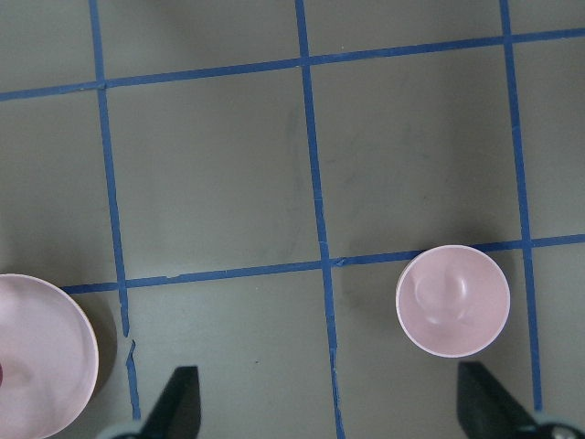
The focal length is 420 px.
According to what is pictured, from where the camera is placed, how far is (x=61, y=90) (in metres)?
0.497

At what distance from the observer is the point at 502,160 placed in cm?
49.0

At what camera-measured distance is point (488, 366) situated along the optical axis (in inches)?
19.64

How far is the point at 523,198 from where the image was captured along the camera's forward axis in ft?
1.611

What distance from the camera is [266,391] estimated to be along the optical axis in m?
0.501

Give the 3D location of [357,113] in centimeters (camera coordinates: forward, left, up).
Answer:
(49.2, -7.4, 12.4)

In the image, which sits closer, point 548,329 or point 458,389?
point 458,389

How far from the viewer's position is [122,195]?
0.500m

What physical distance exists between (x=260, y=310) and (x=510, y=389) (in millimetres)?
308

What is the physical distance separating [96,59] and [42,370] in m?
0.373

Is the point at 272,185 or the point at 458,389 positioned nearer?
the point at 458,389

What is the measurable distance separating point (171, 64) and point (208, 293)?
27.1 cm

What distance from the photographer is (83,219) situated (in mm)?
501

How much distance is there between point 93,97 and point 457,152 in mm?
429

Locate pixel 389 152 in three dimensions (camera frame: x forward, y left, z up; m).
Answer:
(0.492, -0.111, 0.080)

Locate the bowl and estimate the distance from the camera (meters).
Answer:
(452, 300), 0.494 meters

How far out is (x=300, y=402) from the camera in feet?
1.643
